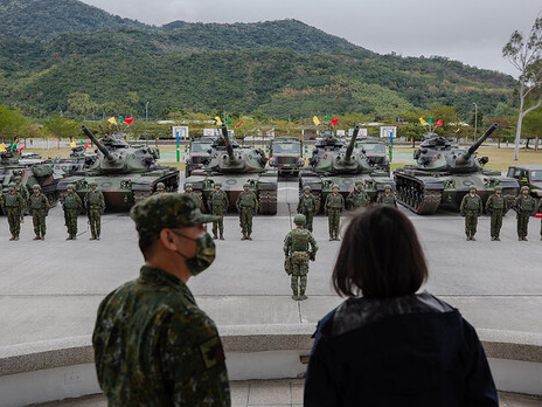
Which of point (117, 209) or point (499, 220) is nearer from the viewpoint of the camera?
point (499, 220)

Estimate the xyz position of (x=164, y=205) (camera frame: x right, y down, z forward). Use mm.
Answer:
(-451, 8, 2175)

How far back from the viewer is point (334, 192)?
13643 millimetres

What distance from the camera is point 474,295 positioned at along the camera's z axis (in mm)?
8641

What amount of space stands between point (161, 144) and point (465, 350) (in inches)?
2518

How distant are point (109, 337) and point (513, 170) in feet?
66.4

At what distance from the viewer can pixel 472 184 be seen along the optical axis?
16.6 metres

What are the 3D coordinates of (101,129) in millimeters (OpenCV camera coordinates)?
(-16311, -7117, 49727)

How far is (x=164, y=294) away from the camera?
2.05 m

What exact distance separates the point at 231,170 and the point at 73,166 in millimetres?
9251

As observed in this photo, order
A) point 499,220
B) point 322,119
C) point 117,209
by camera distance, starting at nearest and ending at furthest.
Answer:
point 499,220, point 117,209, point 322,119

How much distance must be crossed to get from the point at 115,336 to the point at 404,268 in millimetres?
1228

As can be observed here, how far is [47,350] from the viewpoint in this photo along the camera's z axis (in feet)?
16.5

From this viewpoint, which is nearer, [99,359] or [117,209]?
[99,359]

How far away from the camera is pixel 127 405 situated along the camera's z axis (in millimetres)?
2083

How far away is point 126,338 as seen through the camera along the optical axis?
2.10m

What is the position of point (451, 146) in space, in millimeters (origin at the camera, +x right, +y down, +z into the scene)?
(7129, -2236, 20114)

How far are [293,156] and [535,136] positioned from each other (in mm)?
36950

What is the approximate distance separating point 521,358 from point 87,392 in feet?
14.3

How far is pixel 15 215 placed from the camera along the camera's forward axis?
13.7 m

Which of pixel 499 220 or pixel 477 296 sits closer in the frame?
pixel 477 296

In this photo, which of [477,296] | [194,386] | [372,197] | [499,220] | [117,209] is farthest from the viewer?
[117,209]

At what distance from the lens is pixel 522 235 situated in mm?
13378
